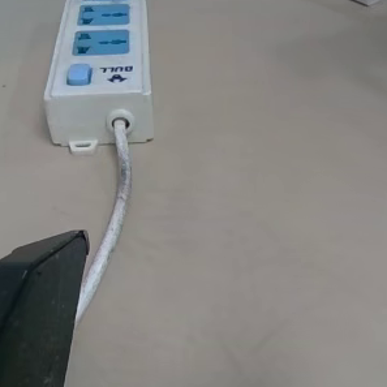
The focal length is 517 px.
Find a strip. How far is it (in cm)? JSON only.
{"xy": [101, 39], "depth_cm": 28.8}
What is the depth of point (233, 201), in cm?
24.9
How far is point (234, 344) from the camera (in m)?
0.19
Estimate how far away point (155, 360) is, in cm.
18.6
